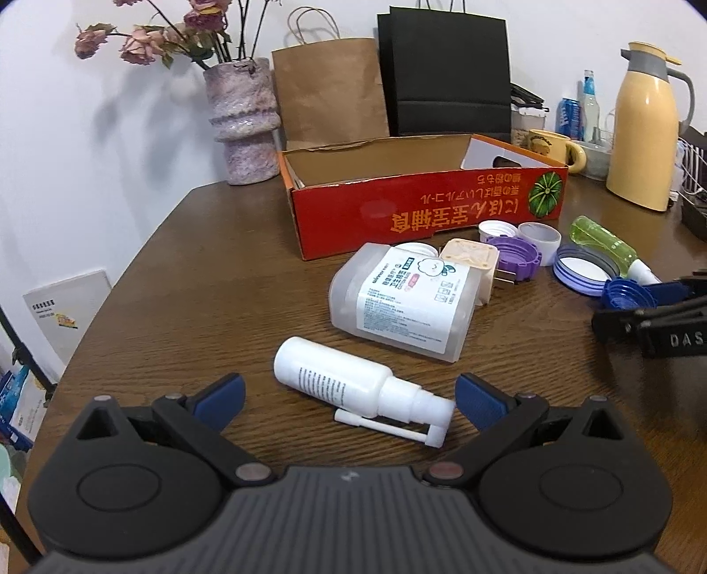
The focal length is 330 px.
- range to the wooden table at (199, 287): 29.3 centimetres
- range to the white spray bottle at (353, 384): 15.6 centimetres
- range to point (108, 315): 26.8 centimetres
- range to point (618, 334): 16.1 centimetres
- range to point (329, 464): 14.6 centimetres
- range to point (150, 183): 64.2 centimetres
